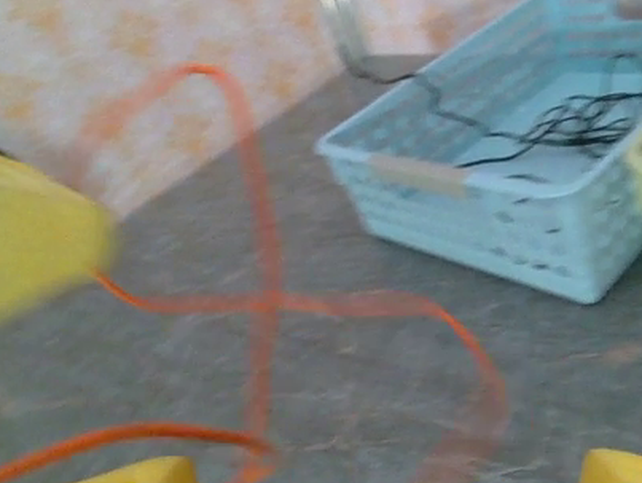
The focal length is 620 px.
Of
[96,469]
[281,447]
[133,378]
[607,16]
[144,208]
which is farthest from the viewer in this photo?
[144,208]

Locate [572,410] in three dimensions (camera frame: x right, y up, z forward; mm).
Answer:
(117, -79, 279)

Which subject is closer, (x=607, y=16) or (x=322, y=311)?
(x=322, y=311)

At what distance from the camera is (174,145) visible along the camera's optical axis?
2.442ft

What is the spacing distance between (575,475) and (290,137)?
0.52 meters

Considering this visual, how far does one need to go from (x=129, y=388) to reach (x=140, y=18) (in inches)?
16.94

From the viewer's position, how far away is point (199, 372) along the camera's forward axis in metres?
0.42

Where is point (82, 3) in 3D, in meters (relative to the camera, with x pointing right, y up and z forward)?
(-0.240, 0.241, 0.656)

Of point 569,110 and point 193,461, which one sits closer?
point 193,461

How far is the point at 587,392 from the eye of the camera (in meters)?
0.28

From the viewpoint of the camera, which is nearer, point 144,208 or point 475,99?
point 475,99

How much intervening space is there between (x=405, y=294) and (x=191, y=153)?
1.431ft

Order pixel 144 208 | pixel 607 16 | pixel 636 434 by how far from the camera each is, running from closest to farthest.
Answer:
1. pixel 636 434
2. pixel 607 16
3. pixel 144 208

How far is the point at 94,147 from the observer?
69.2cm

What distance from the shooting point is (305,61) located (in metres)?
0.82

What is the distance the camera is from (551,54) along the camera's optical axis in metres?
0.55

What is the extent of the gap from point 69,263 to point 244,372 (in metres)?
0.26

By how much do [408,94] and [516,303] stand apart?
0.19 meters

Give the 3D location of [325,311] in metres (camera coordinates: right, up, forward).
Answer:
(0.004, -0.047, 0.419)

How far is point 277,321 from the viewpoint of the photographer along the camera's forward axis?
1.416ft

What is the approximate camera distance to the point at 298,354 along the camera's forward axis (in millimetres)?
394

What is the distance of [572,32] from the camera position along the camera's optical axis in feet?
1.76

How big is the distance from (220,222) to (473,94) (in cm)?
25.9
